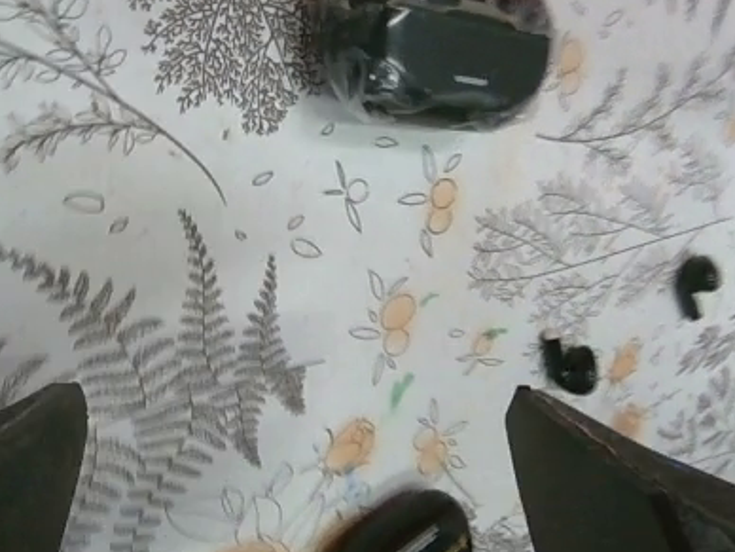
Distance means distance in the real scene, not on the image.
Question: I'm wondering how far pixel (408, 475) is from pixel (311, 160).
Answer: 11.6 cm

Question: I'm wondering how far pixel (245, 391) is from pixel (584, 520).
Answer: 10.6 cm

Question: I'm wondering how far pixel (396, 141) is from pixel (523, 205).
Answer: 5.9 cm

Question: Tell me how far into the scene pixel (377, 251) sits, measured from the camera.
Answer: 21.1 cm

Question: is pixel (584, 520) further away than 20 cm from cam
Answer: no

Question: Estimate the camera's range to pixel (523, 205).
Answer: 24.3 cm

